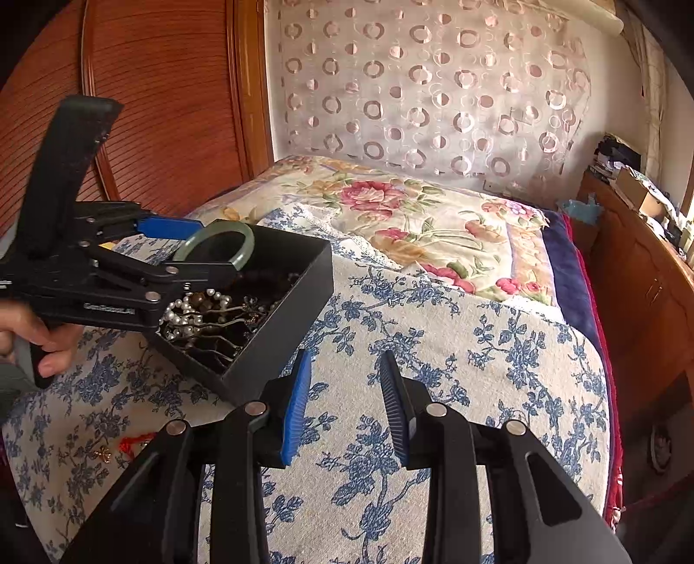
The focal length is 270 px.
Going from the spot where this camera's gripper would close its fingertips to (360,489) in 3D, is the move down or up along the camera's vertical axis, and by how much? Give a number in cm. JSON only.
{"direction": "down", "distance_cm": 7.8}

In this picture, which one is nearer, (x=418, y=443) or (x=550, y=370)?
(x=418, y=443)

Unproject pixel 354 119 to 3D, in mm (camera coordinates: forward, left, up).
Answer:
(1686, -64, 1294)

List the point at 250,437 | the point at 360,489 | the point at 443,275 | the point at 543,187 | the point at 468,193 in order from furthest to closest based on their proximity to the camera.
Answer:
the point at 543,187 > the point at 468,193 > the point at 443,275 > the point at 360,489 > the point at 250,437

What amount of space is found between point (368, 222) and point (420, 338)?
731 millimetres

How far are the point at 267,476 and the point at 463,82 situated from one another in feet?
6.61

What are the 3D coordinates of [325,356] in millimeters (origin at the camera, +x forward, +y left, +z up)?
(194, 15, -47)

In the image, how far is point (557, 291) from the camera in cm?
63.3

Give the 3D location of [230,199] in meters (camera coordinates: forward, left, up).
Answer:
(0.923, 0.445, 0.363)

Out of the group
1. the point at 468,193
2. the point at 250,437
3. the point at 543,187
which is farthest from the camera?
the point at 543,187

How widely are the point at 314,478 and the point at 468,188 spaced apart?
204.8 centimetres

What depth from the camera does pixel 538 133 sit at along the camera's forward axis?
1.19 m

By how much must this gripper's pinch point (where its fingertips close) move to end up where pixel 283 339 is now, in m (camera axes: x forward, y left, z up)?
(0.041, 0.042, 0.006)

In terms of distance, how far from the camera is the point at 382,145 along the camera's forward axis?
69.46 inches

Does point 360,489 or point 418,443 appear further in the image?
point 360,489

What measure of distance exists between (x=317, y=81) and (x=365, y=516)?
88.64 inches

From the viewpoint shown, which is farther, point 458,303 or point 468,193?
point 468,193

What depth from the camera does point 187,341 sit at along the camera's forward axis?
190 millimetres

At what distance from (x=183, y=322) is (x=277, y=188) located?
0.98m

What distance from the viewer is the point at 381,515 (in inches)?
4.41

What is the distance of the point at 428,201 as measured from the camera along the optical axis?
3.309 feet

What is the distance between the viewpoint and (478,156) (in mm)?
1536

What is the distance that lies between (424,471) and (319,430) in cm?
7.2

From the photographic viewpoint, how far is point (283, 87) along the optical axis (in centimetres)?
164.4

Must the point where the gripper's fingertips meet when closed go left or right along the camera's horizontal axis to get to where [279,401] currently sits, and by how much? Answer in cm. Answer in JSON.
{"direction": "left", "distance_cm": 2.3}

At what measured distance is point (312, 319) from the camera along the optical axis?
207mm

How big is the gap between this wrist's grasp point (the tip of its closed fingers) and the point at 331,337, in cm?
7.8
